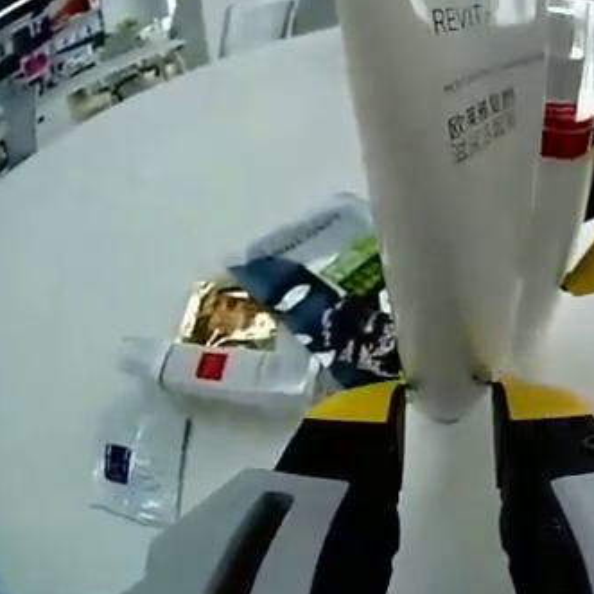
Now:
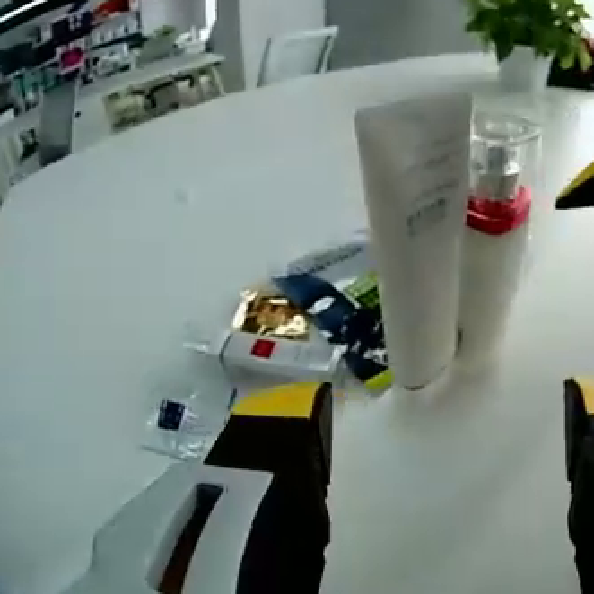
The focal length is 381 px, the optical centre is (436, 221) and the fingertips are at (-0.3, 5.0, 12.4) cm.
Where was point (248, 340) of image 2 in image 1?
[192, 356]
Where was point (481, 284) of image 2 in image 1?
[540, 236]
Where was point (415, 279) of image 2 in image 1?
[456, 231]
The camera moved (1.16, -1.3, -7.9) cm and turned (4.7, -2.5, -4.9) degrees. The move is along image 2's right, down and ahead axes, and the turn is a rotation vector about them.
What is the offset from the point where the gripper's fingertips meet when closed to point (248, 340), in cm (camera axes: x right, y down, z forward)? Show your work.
Match in image 1: (192, 356)
Lens distortion: too large to triangulate
Estimated depth ≈ 22.3 cm
Right of the camera ≈ -12.6 cm
Down from the camera ≈ 8.0 cm
Offset = (right, down, depth) - fingertips = (-12.6, 8.0, 22.3) - (-0.3, 5.0, 12.4) = (-12.3, 3.0, 9.9) cm
Would the fingertips close on that exact spot? no
